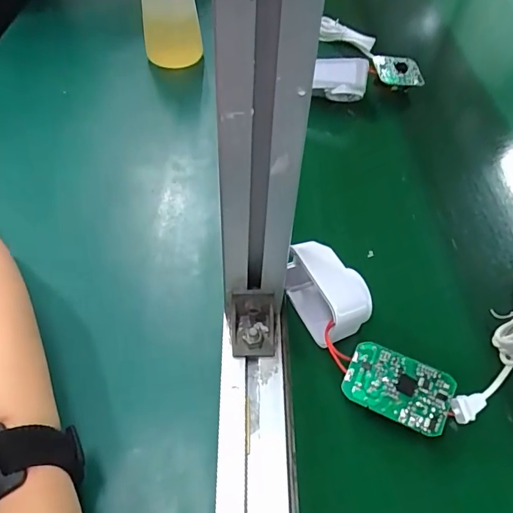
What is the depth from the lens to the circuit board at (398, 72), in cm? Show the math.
Opposite edges: (375, 72), (421, 72)
Actual size across the view ~ 5.1 cm
Size in pixels = 421 - 375 = 46 px
Focal length ~ 450 px
Depth = focal length * actual size / size in pixels = 450 * 5.1 / 46 = 49.9 cm
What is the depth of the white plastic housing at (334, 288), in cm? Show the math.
Opposite edges: (299, 243), (351, 336)
Actual size across the view ~ 7.4 cm
Size in pixels = sqrt((351 - 299)**2 + (336 - 243)**2) = 107 px
Depth = focal length * actual size / size in pixels = 450 * 7.4 / 107 = 31.1 cm
